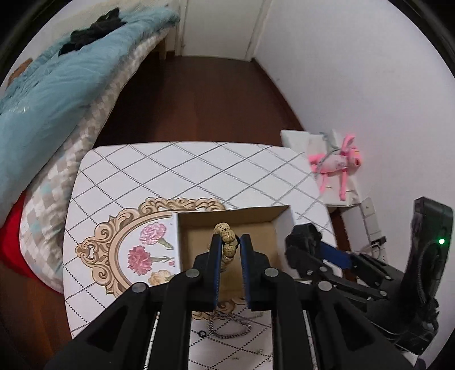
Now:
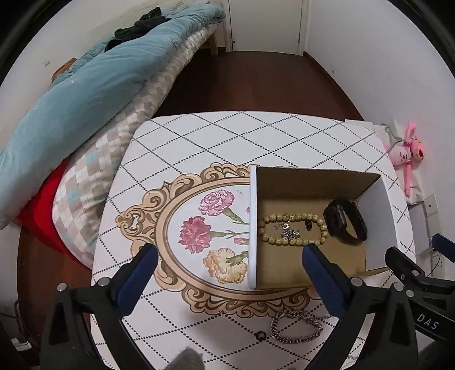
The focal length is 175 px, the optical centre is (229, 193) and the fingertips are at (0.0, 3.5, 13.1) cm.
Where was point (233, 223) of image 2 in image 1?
[167, 250]
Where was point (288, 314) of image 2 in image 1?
[219, 316]
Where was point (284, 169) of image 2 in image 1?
[199, 213]
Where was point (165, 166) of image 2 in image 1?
[109, 200]
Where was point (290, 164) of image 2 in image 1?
[212, 196]
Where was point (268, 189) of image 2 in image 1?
[190, 224]
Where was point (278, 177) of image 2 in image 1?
[197, 217]
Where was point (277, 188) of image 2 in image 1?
[198, 223]
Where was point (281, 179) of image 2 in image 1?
[199, 218]
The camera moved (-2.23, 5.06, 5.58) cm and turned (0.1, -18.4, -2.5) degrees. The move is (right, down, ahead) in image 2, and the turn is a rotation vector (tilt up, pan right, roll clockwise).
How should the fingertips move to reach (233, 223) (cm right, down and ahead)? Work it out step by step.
Same point in image 1: (167, 250)
Lens distortion: too large to triangulate
Estimated depth ≈ 22.1 cm
Right of the camera = (x − centre x) × depth ÷ focal length = (233 − 229) × 22.1 ÷ 175 = 0.5 cm
Down from the camera = (y − centre y) × depth ÷ focal length = (223 − 193) × 22.1 ÷ 175 = 3.8 cm
Offset = (right, down, depth) − fingertips = (0.5, 3.8, 22.1) − (0.0, 3.5, 13.1) = (0.5, 0.3, 9.0) cm
Between the fingers? no
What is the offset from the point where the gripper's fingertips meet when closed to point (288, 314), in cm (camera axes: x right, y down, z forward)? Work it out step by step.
Same point in image 1: (219, 316)
Lens distortion: too large to triangulate
Estimated depth ≈ 16.3 cm
Right of the camera ≈ 7.1 cm
Down from the camera ≈ 14.4 cm
Offset = (right, down, depth) − fingertips = (7.1, 14.4, 16.3) − (0.0, 3.5, 13.1) = (7.1, 10.9, 3.2) cm
Between the fingers? no
